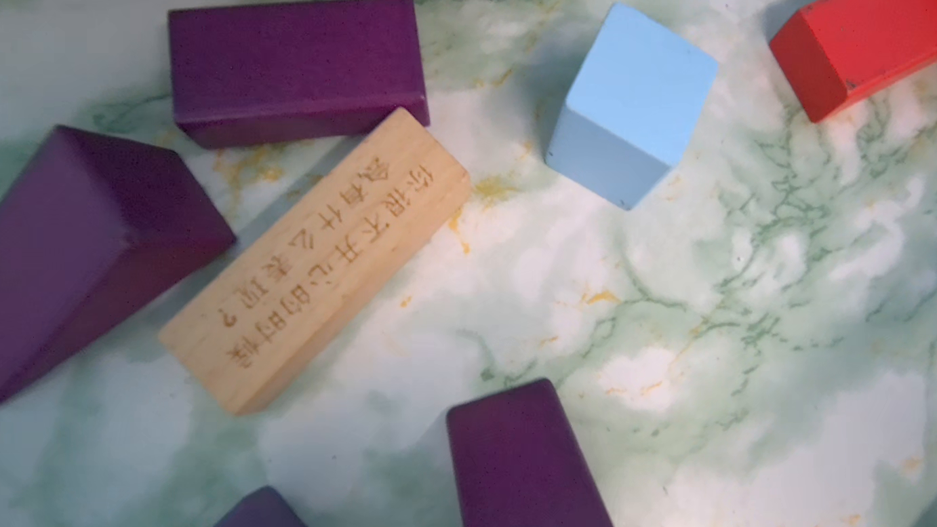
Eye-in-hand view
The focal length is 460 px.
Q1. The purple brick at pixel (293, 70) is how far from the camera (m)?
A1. approximately 0.114 m

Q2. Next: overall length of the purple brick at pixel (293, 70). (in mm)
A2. approximately 60 mm

